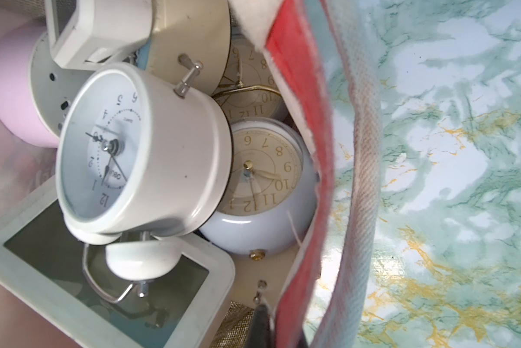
How far should the jaws open to grab the white twin-bell alarm clock?
Approx. 9.1 centimetres
From where this photo was taken, how far away is the white twin-bell alarm clock?
Approx. 12.4 centimetres
